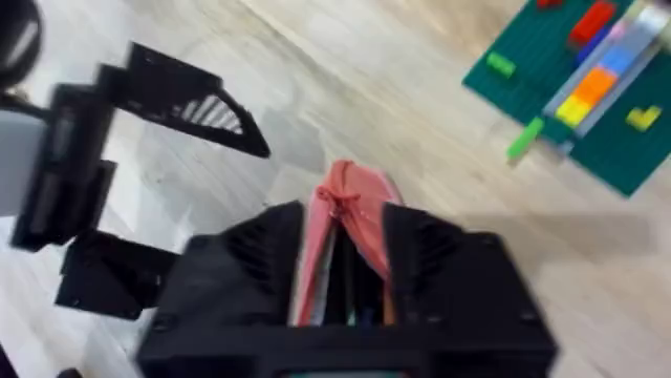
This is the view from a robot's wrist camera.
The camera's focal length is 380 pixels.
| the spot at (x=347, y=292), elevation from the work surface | 84mm |
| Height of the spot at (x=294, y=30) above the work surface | 0mm |
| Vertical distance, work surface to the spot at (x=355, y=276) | 83mm |
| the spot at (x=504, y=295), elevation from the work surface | 241mm |
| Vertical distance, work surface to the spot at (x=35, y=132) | 199mm |
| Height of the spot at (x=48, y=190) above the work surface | 187mm |
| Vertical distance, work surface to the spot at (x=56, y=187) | 184mm |
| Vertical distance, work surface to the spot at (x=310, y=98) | 0mm |
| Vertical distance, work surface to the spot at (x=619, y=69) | 65mm |
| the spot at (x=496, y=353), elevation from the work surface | 255mm |
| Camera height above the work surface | 346mm |
